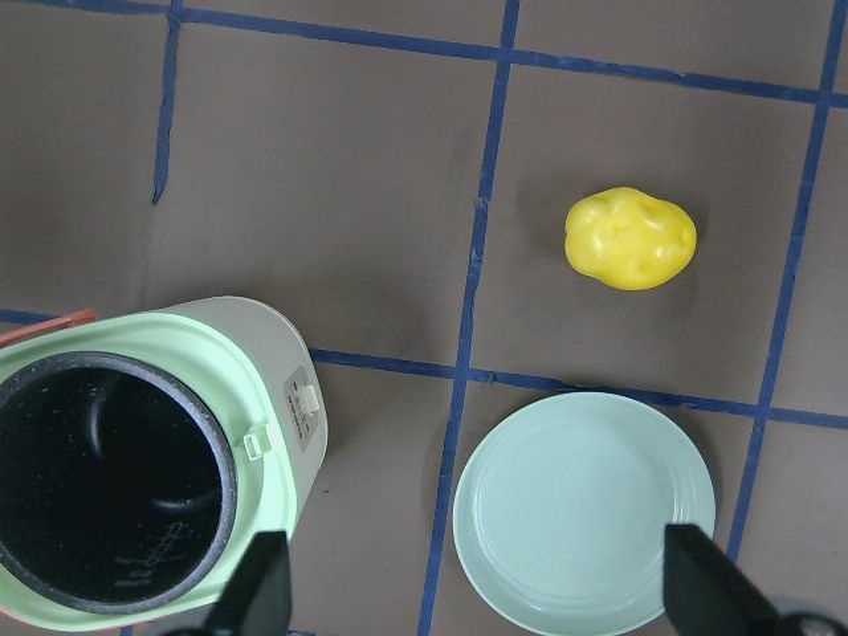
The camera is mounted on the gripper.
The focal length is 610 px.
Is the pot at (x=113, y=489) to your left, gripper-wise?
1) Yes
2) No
1)
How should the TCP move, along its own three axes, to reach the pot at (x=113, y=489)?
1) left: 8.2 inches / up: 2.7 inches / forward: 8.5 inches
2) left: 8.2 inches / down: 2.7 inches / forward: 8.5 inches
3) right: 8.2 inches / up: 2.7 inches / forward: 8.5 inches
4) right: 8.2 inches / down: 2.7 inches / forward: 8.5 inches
2)
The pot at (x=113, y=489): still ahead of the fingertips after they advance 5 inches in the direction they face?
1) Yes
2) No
1)
